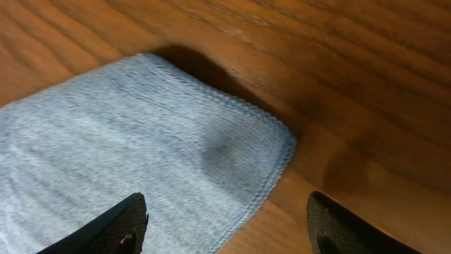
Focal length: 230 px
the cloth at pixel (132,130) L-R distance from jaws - Left by 0.049 m
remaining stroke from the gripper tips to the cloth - 0.037 m
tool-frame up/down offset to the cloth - Up by 0.019 m
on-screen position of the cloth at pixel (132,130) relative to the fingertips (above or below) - Above
